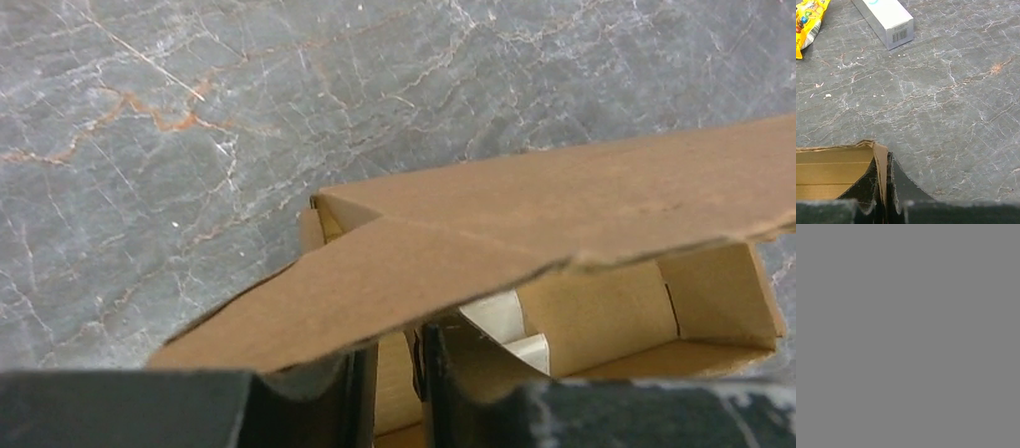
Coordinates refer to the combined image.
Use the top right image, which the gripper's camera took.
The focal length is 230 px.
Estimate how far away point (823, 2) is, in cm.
36.1
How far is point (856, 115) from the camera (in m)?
0.294
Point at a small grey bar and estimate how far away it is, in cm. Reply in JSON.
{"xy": [883, 15], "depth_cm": 32.0}
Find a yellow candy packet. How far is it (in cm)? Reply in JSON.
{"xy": [801, 23], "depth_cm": 35.2}
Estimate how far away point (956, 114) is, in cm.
28.1
